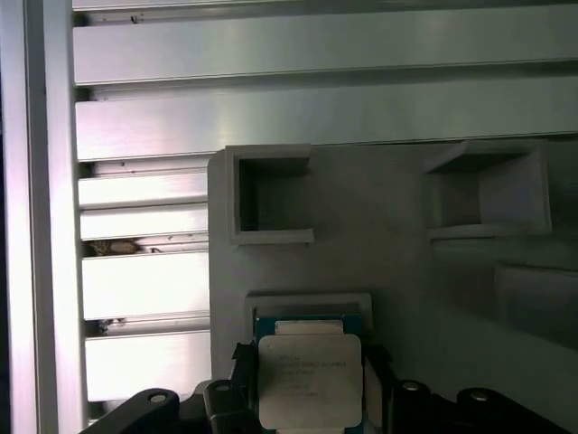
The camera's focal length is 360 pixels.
### How far from the camera would you say pixel (558, 29) is (cm)?
18.9

### how far pixel (558, 29) from pixel (530, 70)
[cm]
2.6

### Next, the distance between pixel (514, 218) and pixel (470, 45). [cm]
9.9

